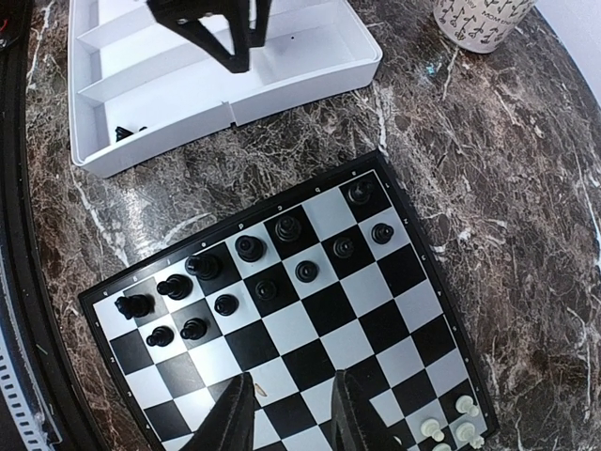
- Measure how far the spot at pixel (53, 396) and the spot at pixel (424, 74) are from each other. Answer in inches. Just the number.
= 19.3
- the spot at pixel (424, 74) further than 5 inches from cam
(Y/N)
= Y
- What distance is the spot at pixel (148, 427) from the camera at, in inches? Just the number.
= 8.4
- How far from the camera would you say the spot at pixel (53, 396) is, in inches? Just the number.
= 8.9
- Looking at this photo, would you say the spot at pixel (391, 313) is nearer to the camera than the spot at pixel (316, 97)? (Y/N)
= Y
